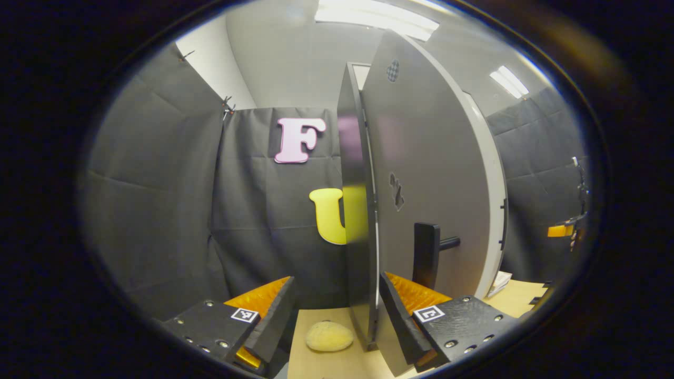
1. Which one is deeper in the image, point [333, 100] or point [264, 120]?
point [333, 100]
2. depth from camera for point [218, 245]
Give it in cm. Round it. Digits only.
63
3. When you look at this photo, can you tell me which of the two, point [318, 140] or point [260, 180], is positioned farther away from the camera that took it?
point [318, 140]
